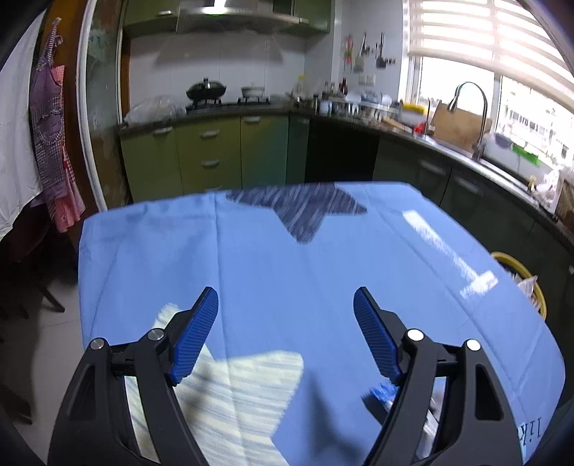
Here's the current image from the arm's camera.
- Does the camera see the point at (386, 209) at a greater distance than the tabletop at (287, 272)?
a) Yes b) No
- a
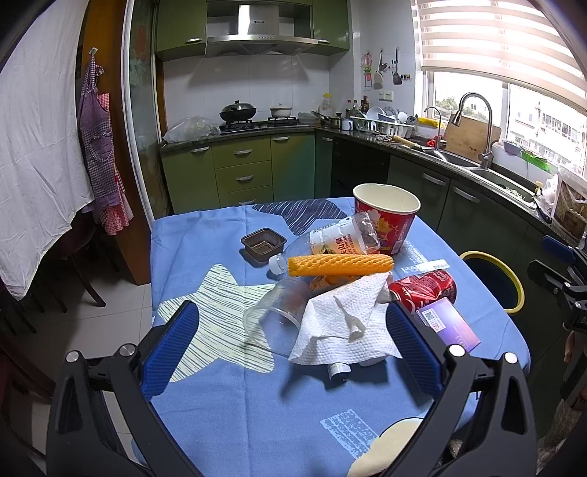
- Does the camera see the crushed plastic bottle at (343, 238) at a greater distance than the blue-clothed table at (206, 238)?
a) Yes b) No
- b
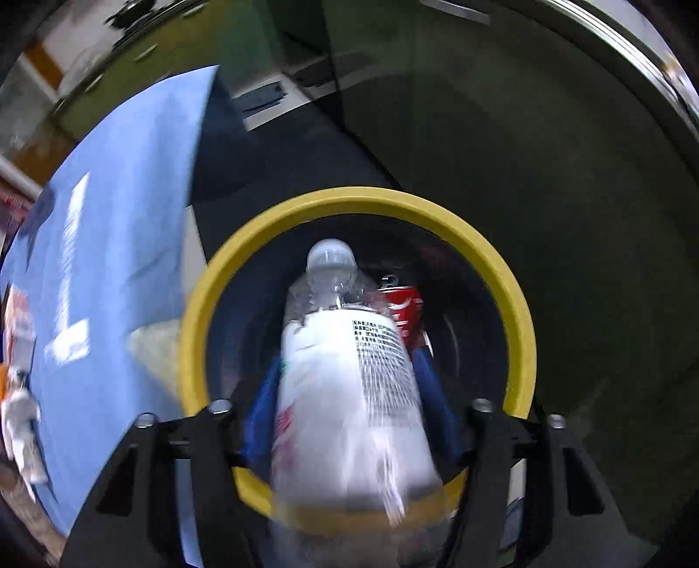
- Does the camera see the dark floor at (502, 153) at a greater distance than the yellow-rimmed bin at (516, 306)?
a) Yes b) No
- a
